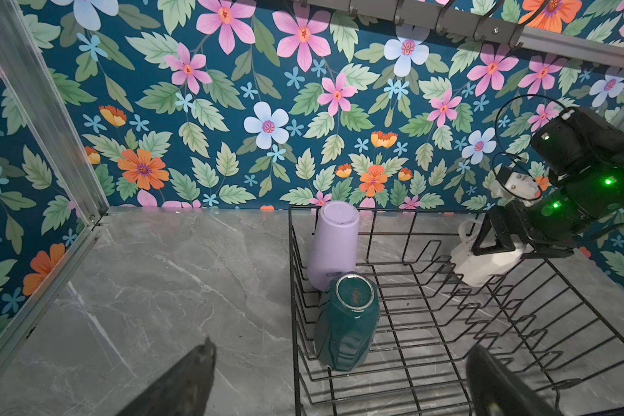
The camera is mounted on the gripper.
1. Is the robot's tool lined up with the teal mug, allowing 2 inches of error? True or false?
False.
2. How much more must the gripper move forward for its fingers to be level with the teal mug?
6.2 inches.
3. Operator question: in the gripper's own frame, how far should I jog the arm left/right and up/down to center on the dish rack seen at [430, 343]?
Right 5.9 inches, down 10.9 inches.
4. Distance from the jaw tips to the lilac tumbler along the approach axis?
10.3 inches.
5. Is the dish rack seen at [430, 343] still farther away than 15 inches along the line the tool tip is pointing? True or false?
False.
